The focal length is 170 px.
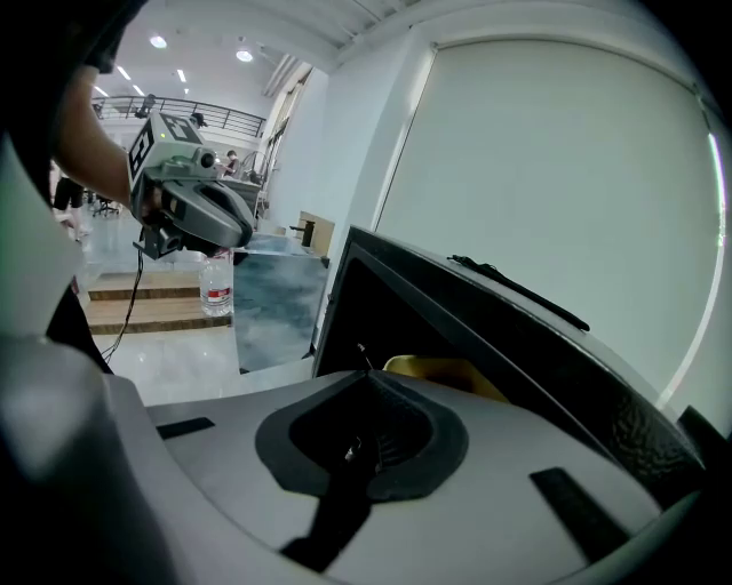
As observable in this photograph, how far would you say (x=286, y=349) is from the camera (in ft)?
3.616

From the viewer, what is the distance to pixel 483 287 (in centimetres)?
7.7

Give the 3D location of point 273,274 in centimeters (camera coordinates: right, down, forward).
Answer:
(-47.5, -7.0, 82.0)

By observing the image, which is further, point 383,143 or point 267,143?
point 267,143

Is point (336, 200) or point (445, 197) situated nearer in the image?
point (445, 197)

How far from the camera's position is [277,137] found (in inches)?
122.41

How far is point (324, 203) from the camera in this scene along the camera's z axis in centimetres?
111.1

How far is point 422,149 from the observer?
81.0 centimetres

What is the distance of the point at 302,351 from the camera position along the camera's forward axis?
1211 millimetres

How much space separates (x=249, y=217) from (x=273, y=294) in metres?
0.817

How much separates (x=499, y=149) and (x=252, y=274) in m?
1.320

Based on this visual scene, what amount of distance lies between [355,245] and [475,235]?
726 mm

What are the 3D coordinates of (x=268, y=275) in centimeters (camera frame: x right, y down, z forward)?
(-49.9, -6.4, 80.4)

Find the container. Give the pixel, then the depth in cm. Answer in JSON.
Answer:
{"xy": [440, 374], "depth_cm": 21.9}

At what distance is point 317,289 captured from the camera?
105.2 centimetres

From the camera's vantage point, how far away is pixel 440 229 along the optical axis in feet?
2.635

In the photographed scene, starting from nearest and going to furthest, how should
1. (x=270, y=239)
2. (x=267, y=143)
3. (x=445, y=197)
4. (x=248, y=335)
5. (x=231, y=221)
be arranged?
(x=231, y=221) < (x=445, y=197) < (x=248, y=335) < (x=270, y=239) < (x=267, y=143)

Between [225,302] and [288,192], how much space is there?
50.04 inches
